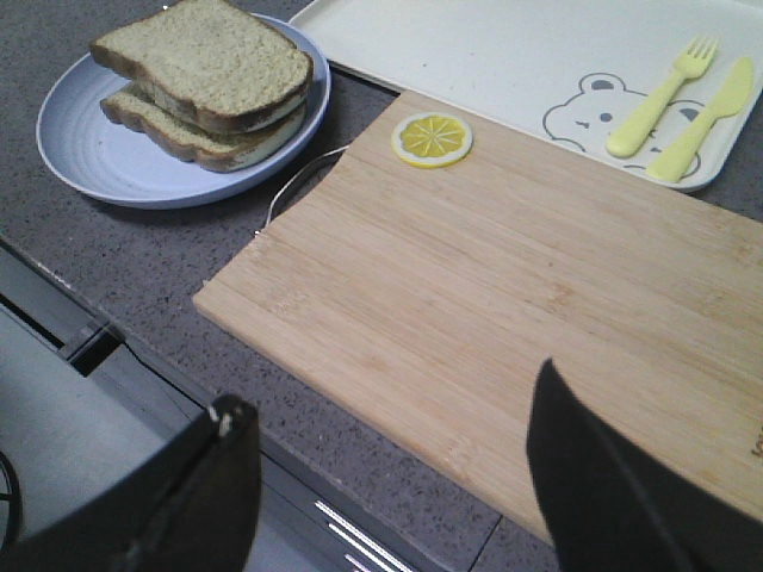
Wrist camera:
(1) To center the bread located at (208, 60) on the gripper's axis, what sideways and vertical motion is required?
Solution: Left 5.1 inches / up 2.5 inches
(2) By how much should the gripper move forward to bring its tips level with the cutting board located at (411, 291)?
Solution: 9.0 inches
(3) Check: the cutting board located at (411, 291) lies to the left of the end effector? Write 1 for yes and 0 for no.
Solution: 0
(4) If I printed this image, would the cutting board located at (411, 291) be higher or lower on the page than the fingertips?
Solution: Higher
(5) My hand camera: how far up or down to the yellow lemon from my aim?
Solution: Up 0.5 inches
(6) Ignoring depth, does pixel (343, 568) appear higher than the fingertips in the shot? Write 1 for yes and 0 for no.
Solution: 0
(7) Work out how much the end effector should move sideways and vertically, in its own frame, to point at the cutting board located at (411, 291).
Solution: Right 0.6 inches / down 2.5 inches
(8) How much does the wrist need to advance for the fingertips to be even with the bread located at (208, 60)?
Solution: 14.3 inches
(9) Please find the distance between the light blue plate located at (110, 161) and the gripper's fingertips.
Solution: 16.5 inches
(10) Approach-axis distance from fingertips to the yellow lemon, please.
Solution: 13.1 inches
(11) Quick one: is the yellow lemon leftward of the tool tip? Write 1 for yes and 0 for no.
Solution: 0
